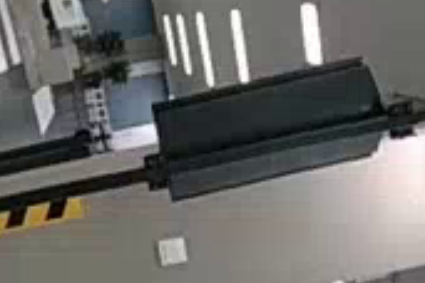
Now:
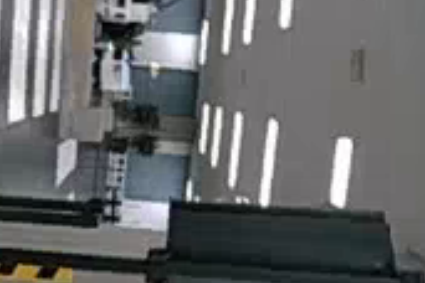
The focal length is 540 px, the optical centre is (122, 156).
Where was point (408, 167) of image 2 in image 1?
[374, 12]
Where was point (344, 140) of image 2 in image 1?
[306, 6]
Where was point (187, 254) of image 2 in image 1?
[182, 151]
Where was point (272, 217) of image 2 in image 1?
[253, 91]
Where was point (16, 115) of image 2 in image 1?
out of view
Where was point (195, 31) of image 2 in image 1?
out of view
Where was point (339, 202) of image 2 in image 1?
[315, 63]
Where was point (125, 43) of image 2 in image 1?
out of view
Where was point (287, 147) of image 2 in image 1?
[254, 32]
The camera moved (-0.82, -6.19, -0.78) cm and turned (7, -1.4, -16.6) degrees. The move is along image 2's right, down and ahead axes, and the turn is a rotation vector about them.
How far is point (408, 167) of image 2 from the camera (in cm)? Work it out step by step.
Same point in image 1: (374, 12)
Lens distortion: small
With the camera's turn undone = (374, 12) rotated by (-7, 1.4, 16.6) degrees = (407, 157)
Disparity in y = 157 − 167 = -10 px
Pixels from centre = 157 − 156 = 1 px
Depth = (focal length × move down − pixels from centre × move ahead) / disparity = (540 × (-6.19) − 1 × (-0.78)) / (-10) = (-3342.6 − (-0.78)) / (-10) = -3341.82 / (-10) = 334.2 cm
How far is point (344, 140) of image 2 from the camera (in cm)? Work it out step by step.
Same point in image 1: (306, 6)
Lens distortion: small
With the camera's turn undone = (306, 6) rotated by (-7, 1.4, 16.6) degrees = (342, 133)
Disparity in y = 133 − 140 = -7 px, too small to triangulate
Depth ≈ 437.7 cm
